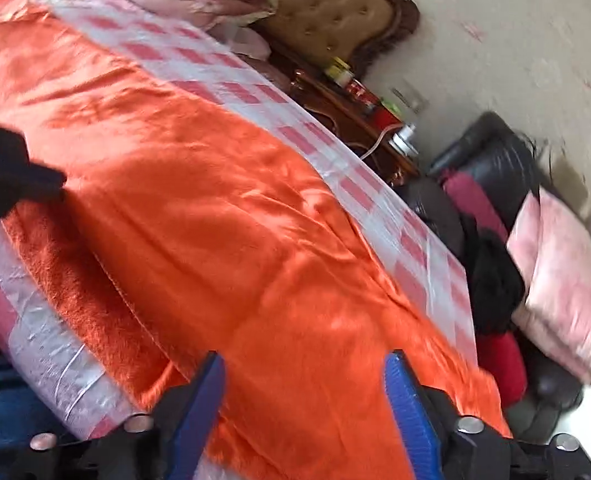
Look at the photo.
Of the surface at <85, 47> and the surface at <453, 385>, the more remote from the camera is the surface at <85, 47>.
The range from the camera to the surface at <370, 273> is 0.28 m.
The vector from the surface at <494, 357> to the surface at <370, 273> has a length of 0.64 m.
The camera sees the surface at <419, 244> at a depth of 0.51 m.
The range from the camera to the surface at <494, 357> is 0.70 m.
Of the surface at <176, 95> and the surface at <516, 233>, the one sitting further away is the surface at <516, 233>.
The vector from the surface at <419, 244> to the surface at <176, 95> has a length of 0.40 m.
